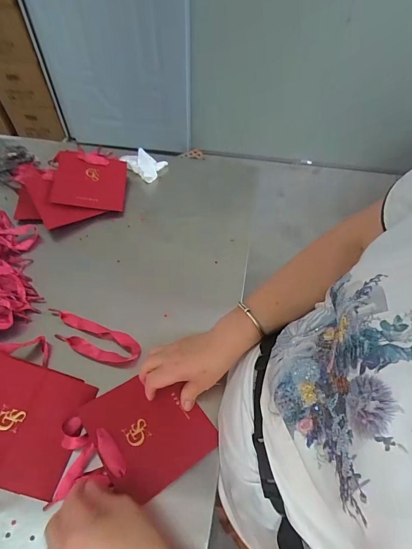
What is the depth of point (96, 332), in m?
0.473
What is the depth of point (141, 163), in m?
0.679
